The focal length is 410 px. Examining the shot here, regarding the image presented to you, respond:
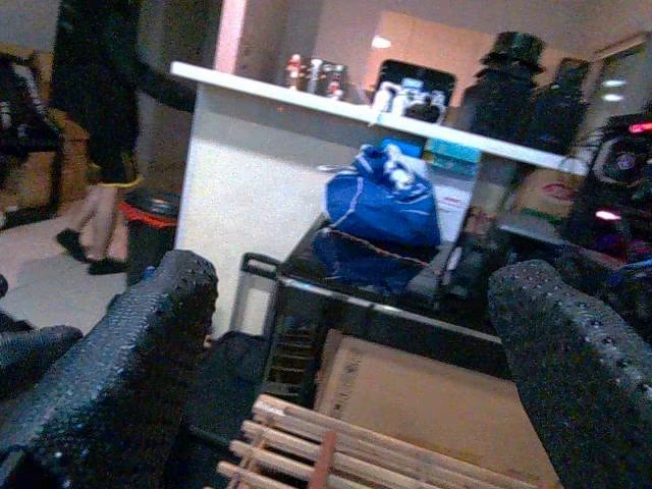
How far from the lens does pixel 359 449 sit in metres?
0.69

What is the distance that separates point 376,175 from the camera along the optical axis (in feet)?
3.59

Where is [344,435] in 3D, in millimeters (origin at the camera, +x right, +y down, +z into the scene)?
(31, 337, 695)

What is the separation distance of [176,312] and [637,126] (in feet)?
3.57

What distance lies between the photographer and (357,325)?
2.319 ft

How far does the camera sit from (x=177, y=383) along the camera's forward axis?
7.9cm

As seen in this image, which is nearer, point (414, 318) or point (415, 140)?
point (414, 318)

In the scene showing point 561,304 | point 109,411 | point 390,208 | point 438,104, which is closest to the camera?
point 109,411

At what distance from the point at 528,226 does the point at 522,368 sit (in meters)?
0.90

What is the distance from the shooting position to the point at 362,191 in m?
1.03

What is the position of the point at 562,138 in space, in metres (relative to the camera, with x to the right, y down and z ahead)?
(0.628, -0.261, 1.093)

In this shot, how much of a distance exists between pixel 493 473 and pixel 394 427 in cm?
17.6

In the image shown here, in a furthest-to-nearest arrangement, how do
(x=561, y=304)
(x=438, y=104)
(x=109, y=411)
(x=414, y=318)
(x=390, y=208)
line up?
(x=438, y=104) > (x=390, y=208) > (x=414, y=318) > (x=561, y=304) > (x=109, y=411)

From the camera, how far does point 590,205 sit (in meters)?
0.97

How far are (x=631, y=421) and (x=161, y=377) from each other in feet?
0.25

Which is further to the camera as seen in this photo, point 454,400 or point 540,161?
point 540,161

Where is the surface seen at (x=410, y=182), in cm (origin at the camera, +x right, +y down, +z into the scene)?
(21.3, -13.7, 105.2)

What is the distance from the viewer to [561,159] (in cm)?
106.9

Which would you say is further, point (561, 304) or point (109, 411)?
point (561, 304)

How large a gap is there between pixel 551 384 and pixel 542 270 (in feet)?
0.08

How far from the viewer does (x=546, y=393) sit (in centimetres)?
8.1

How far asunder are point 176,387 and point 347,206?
37.59 inches

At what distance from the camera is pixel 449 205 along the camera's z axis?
1.20m
